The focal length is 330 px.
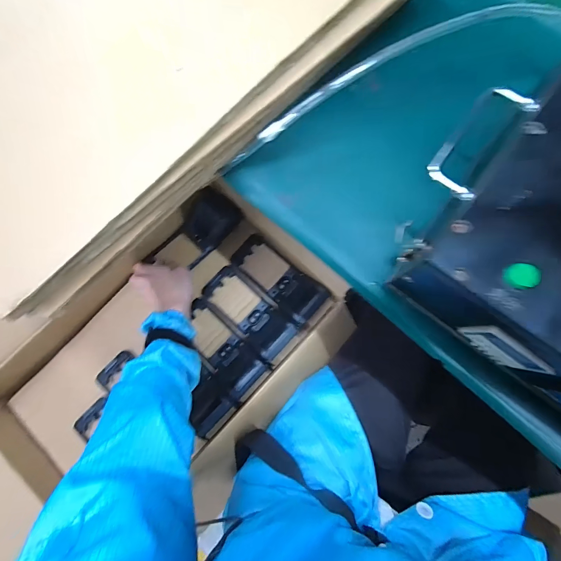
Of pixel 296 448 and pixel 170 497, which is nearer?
pixel 170 497

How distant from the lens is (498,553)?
404 mm

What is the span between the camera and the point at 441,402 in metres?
0.669

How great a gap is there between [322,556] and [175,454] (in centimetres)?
16.1

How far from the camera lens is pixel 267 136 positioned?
0.307 metres

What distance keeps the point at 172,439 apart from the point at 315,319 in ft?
1.000

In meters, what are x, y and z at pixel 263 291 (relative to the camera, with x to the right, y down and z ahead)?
(-0.030, 0.020, 0.589)

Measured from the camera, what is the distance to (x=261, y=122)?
1.037ft

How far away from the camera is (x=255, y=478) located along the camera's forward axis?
459 millimetres

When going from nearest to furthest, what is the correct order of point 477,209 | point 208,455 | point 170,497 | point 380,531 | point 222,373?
point 477,209
point 170,497
point 380,531
point 208,455
point 222,373

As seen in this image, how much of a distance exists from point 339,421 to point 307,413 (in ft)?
0.156

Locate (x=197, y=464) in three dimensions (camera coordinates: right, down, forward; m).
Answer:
(-0.124, 0.276, 0.501)

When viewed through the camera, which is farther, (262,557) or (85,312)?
(85,312)

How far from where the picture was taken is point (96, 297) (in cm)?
59.0

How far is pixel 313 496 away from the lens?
419mm

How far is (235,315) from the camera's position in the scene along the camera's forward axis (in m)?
0.595

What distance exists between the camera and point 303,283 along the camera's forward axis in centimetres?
56.2

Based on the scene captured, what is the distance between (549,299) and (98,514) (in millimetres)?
359

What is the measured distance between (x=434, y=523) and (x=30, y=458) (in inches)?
23.39

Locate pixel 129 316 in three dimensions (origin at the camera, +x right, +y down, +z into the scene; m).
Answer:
(-0.271, 0.064, 0.600)

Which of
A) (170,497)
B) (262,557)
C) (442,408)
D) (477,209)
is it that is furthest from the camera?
(442,408)

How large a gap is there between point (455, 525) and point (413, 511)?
0.191 ft
